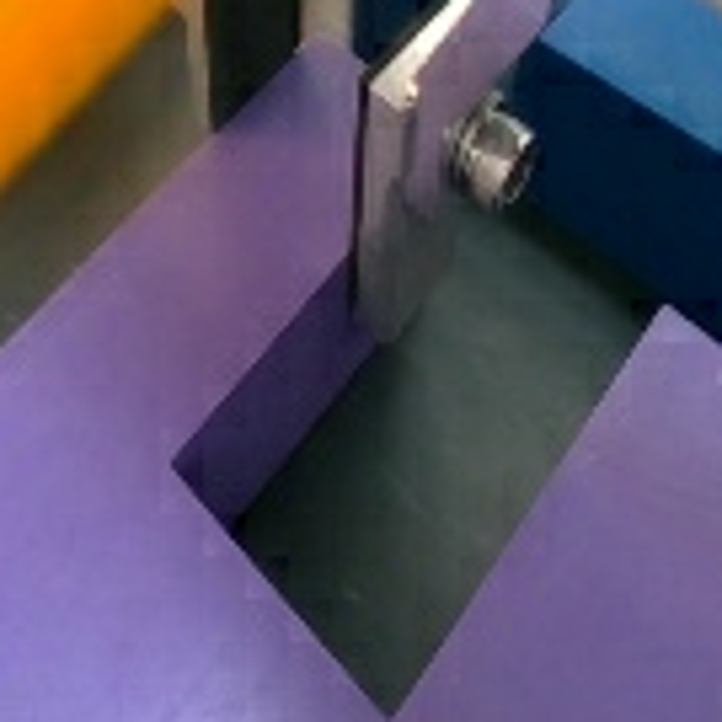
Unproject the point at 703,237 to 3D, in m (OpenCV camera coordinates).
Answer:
(0.061, -0.016, 0.156)

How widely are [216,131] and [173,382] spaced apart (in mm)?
44

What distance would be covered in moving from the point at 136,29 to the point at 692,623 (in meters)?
0.15

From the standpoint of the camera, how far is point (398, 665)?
0.14 m

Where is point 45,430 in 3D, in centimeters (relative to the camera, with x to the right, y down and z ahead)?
(-4.9, 0.8, 12.6)

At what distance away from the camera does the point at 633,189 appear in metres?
0.16

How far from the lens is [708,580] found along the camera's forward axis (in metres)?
0.12

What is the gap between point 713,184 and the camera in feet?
0.49

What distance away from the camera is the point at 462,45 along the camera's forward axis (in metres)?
0.12

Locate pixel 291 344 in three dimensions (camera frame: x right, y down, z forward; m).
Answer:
(-0.012, -0.002, 0.143)

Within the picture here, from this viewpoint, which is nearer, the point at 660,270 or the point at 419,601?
the point at 419,601

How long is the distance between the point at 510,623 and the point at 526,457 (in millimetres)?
40

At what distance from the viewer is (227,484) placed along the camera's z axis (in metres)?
0.15

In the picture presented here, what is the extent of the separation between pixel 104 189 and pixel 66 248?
0.045 ft

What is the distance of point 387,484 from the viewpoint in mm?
150

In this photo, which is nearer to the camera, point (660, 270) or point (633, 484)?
point (633, 484)

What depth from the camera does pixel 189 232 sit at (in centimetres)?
14.5

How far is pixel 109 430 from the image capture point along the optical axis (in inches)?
4.96

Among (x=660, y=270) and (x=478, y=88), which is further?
(x=660, y=270)

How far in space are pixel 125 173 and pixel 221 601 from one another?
8.9 cm

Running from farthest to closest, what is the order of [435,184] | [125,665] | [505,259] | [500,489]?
[505,259]
[500,489]
[435,184]
[125,665]

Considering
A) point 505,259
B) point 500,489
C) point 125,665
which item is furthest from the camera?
point 505,259

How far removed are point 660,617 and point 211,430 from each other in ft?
0.23
